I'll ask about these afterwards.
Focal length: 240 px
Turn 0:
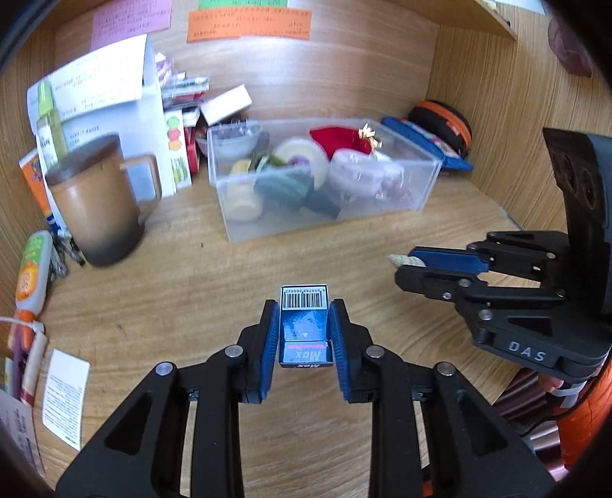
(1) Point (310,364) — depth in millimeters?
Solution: 105
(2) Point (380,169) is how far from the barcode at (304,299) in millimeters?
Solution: 160
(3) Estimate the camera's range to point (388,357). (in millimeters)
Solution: 73
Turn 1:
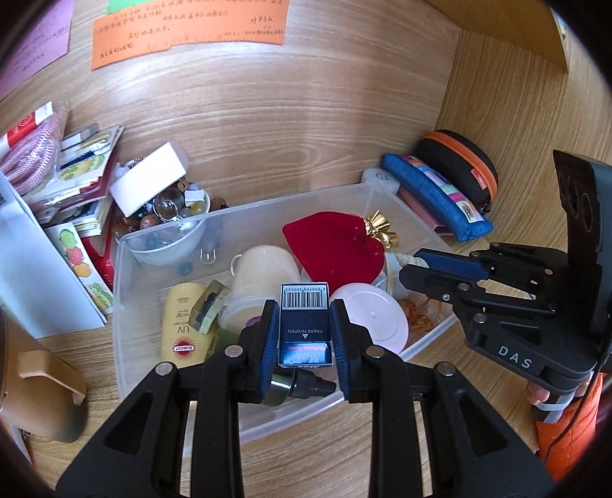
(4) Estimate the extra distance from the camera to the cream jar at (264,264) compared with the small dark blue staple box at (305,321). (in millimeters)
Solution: 46
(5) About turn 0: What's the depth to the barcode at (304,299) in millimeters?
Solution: 128
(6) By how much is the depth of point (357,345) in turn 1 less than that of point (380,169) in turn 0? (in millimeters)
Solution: 136
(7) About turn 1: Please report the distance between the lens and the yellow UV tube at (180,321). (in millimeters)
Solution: 155
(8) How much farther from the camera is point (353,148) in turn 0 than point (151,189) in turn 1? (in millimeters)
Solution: 115
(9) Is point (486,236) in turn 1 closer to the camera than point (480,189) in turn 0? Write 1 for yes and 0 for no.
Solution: 1
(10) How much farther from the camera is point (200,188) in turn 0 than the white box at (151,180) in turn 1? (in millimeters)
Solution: 127
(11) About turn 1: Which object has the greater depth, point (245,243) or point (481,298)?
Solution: point (245,243)
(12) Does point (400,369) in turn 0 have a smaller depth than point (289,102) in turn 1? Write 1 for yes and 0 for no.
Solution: 1
